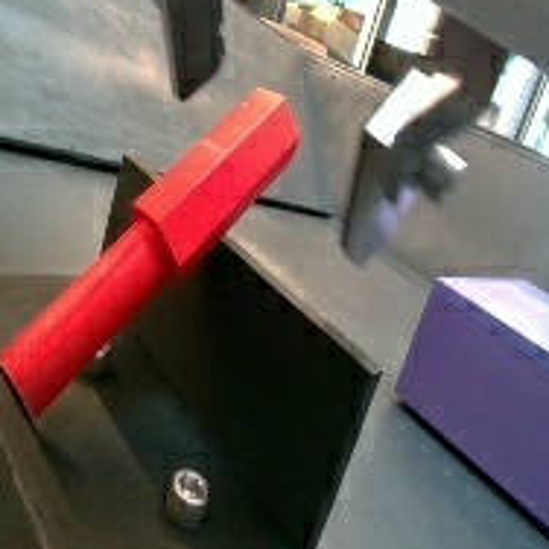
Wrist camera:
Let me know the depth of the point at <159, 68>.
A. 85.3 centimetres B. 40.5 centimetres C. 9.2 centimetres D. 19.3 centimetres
B. 40.5 centimetres

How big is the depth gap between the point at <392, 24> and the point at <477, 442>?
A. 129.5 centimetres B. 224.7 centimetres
B. 224.7 centimetres

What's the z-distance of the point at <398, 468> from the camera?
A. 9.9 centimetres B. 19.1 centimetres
B. 19.1 centimetres

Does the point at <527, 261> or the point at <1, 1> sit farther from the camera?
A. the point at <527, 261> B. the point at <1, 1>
A. the point at <527, 261>

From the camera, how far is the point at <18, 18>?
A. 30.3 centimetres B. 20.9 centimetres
A. 30.3 centimetres

